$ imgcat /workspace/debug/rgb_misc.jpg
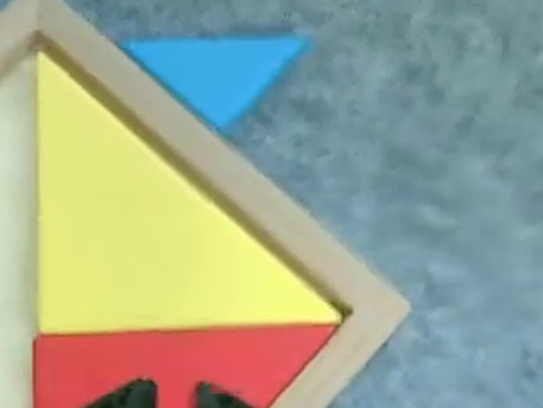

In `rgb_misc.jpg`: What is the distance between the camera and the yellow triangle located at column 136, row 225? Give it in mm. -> 162
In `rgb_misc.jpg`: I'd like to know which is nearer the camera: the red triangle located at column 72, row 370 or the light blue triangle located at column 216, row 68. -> red triangle
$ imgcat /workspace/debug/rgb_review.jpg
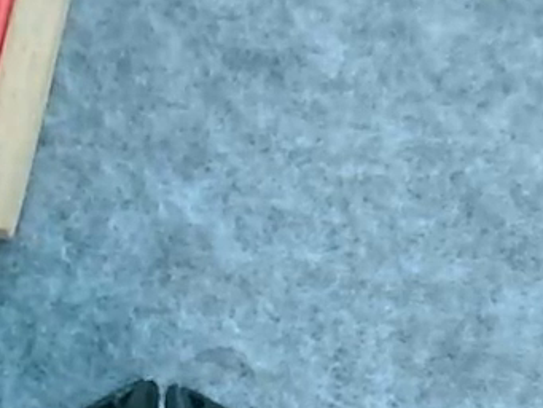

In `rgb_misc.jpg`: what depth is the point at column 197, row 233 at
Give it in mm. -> 163
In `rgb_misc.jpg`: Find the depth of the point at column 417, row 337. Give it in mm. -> 173
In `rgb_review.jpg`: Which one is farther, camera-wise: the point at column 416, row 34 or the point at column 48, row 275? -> point at column 416, row 34
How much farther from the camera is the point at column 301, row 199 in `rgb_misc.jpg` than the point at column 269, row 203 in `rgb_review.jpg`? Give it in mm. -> 25
